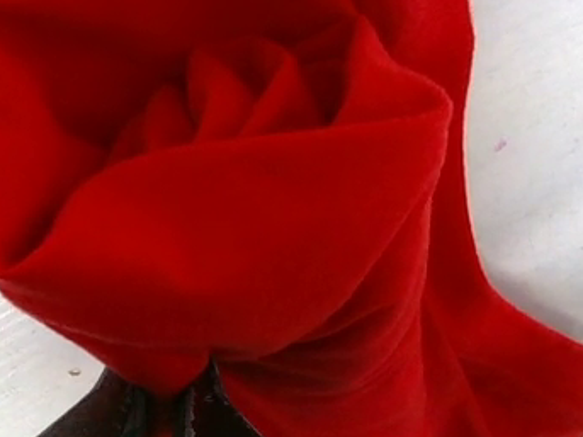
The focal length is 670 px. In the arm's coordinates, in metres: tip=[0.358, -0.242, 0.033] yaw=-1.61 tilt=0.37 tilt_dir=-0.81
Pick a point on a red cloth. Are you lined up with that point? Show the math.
Red cloth: pixel (196, 68)
Spot straight below the gripper: (153, 293)
Gap right in the picture ≈ 0.008 m
Gap up in the picture ≈ 0.060 m
Picture right, in the arm's axes = (cos(yaw), sin(yaw)) = (cos(-1.61), sin(-1.61)) = (-0.039, -0.999)
Picture up, in the arm's axes = (-sin(yaw), cos(yaw)) = (0.999, -0.039)
Move = gap right * picture right + gap up * picture up = 0.008 * (-0.039, -0.999) + 0.060 * (0.999, -0.039) = (0.060, -0.010) m
New position = tip + move = (0.358, -0.242) + (0.060, -0.010) = (0.418, -0.252) m
Length of the move = sqrt(0.060^2 + (-0.010)^2) = 0.061 m
Lined up (within 0.02 m)? 0.061 >= 0.02, so no
